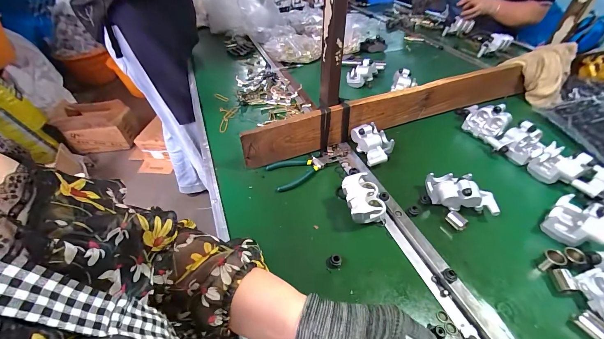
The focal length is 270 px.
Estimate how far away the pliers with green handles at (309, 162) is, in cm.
54.3
